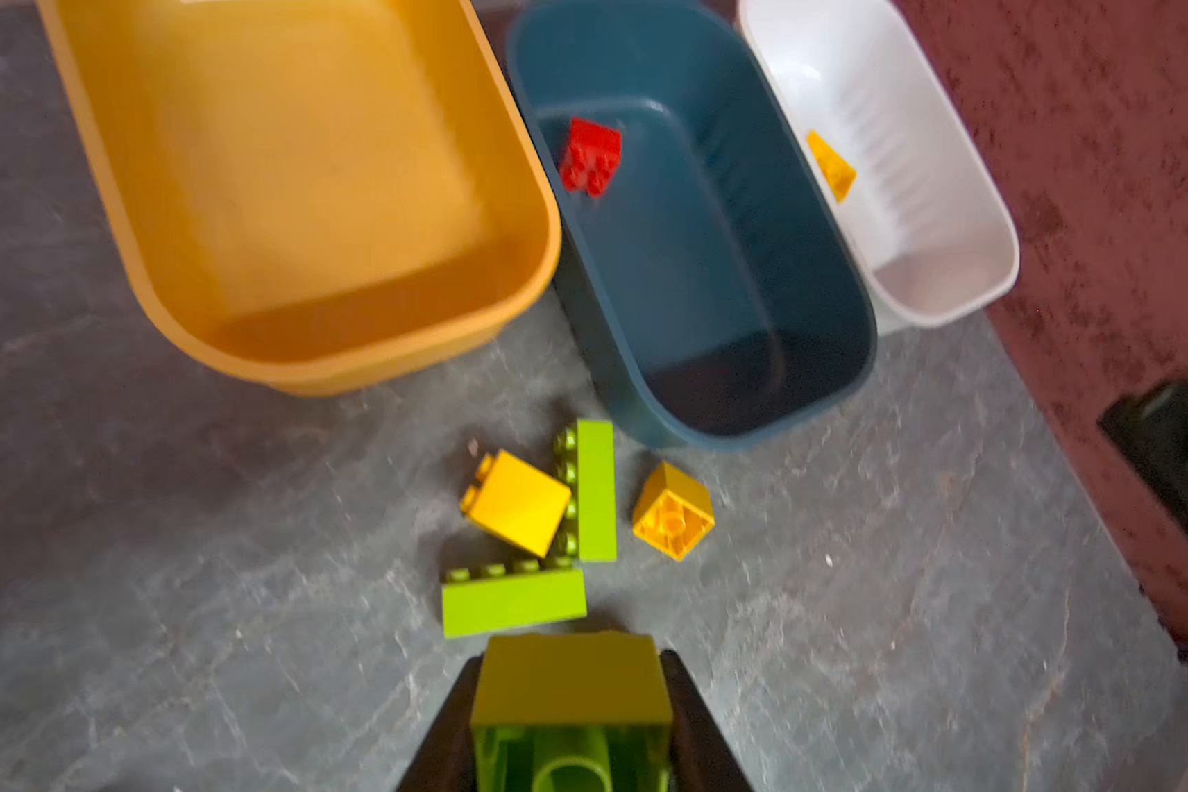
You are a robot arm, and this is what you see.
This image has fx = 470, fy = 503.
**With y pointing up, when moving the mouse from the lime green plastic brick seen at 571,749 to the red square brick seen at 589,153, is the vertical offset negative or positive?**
positive

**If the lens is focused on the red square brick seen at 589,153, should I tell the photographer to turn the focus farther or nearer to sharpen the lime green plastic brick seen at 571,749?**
nearer

